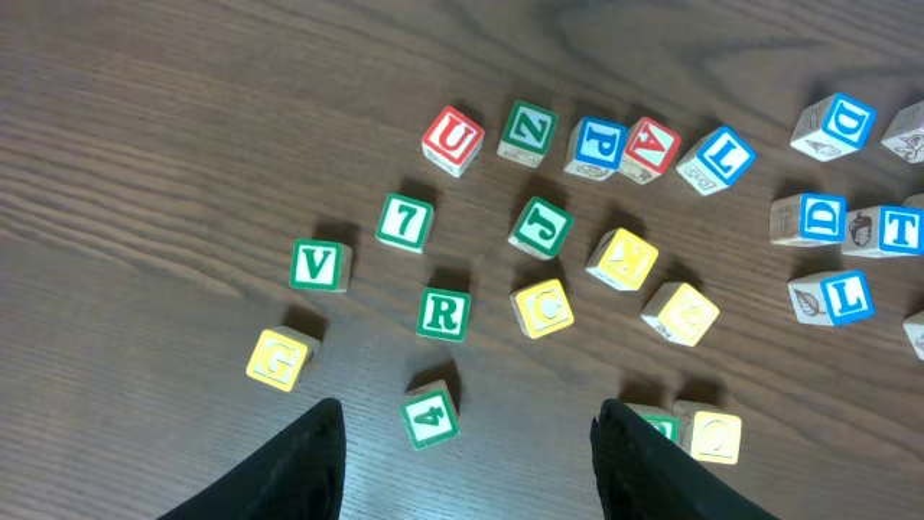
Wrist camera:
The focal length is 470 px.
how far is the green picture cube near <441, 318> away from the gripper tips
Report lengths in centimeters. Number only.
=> 19.4
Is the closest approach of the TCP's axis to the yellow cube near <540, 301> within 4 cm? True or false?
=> false
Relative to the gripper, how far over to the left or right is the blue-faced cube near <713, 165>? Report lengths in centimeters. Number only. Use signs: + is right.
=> 16.0
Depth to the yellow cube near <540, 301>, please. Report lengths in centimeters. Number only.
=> 29.1
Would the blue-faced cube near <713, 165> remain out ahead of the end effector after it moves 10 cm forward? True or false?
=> true
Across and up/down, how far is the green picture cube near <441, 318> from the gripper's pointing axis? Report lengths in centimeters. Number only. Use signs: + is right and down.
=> [-1.5, 8.7]
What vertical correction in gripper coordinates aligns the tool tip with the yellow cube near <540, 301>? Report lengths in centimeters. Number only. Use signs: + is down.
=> 7.9
